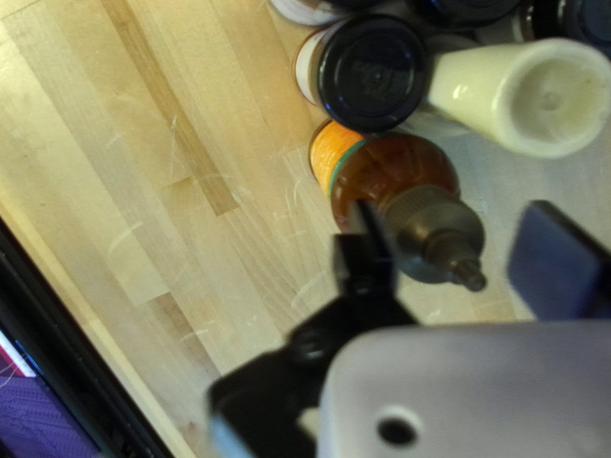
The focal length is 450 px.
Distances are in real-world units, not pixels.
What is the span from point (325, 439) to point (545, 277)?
0.338 ft

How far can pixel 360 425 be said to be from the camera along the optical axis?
7.5cm

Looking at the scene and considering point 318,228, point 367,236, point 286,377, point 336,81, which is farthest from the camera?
point 318,228

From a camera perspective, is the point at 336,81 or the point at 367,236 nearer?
the point at 367,236

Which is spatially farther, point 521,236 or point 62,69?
point 62,69

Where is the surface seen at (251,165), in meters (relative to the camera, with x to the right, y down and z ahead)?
(-0.036, -0.041, 0.288)

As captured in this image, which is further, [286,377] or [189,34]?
[189,34]

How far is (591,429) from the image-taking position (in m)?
0.07

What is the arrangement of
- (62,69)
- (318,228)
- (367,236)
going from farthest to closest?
1. (318,228)
2. (62,69)
3. (367,236)

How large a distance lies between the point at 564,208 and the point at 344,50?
23.8 centimetres

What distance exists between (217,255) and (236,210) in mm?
36

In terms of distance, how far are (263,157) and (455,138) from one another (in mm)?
126

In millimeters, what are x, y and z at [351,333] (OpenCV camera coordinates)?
(12, 27, 115)

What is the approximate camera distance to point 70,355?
0.32 m

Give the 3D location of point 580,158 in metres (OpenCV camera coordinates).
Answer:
(0.185, -0.048, 0.315)

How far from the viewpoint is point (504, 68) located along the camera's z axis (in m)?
0.15

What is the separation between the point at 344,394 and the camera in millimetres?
82

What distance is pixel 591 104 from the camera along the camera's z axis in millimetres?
158

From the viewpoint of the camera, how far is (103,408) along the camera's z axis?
0.34m

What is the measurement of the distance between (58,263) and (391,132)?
9.43 inches

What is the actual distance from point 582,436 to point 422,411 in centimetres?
2.2

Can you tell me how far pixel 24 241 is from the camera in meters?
0.29

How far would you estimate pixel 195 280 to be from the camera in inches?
12.32
